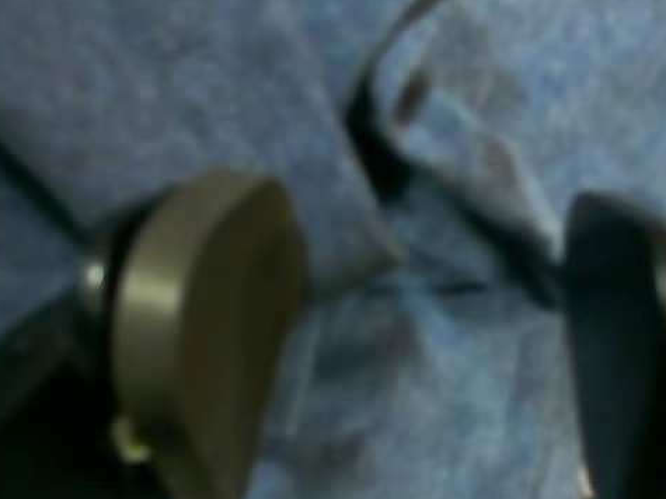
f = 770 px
- Compared with the spot at (194, 369), is the spot at (2, 35) farther from the camera? Answer yes or no.
- Yes
- Is the spot at (10, 489) in front of the spot at (644, 77), as seen from the camera? Answer yes or no.
- Yes
- What's the distance from my viewpoint to the spot at (436, 124)? Tell me briefly.
- Maybe 5.2 inches.
- I want the one farther from the camera, the spot at (648, 122) or the spot at (48, 477). Tell me briefly.
- Looks like the spot at (648, 122).
